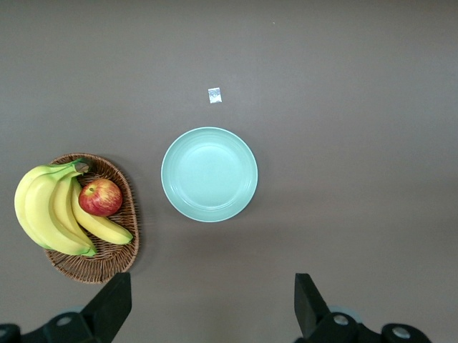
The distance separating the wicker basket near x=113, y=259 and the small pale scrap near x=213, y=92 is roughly forty-two centimetres.
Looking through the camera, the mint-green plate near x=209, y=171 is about fifty-nine centimetres away.
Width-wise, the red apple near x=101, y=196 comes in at eight centimetres.
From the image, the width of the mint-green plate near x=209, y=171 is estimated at twenty centimetres.
